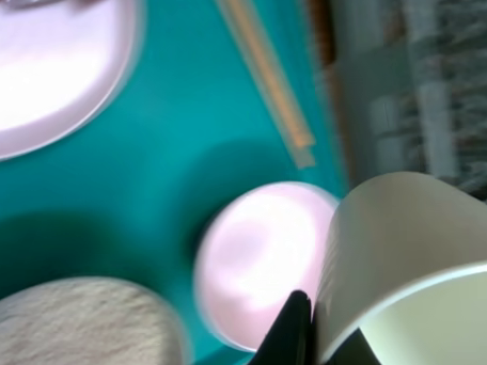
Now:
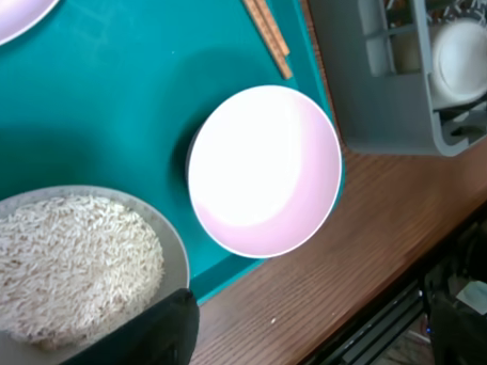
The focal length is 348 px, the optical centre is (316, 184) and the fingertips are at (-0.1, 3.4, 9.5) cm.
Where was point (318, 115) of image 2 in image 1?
[329, 213]
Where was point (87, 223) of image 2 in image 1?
[93, 308]
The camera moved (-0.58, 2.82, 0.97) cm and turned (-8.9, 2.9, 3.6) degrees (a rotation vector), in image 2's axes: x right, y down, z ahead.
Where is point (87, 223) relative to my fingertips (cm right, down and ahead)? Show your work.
Same point in image 1: (93, 308)
Lens distortion: small
Without the rotation = (93, 308) rotated by (8.9, -2.9, -3.6) degrees = (85, 267)
Disparity in y = 267 − 223 = 44 px
Pixels from centre = 267 − 184 = 83 px
Depth = (focal length × move down − pixels from centre × move ahead) / disparity = (348 × 2.82 − 83 × 0.97) / 44 = (981.36 − 80.51) / 44 = 900.85 / 44 = 20.5 cm
Right of the camera ≈ -13.7 cm
Down from the camera ≈ 2.3 cm
From the fingertips = (right, down, depth) − fingertips = (-13.7, 2.3, 20.5) − (-0.1, 3.4, 9.5) = (-13.6, -1.1, 11.0) cm
Is that point where the fingertips would close? no
